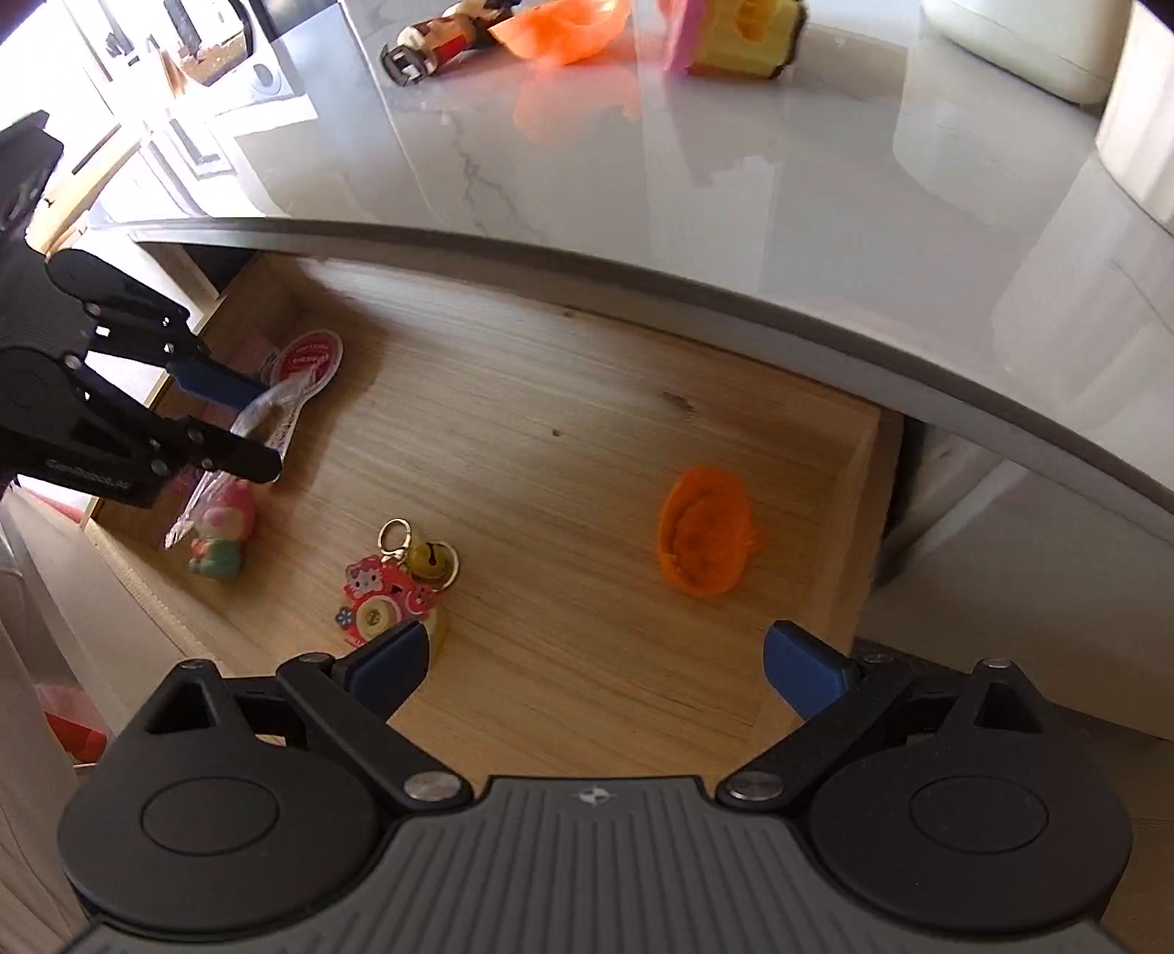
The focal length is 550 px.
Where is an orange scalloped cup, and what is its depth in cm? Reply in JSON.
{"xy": [706, 534], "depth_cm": 27.5}
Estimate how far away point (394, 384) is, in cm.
35.1
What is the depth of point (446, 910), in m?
0.036
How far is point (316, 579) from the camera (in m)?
0.312
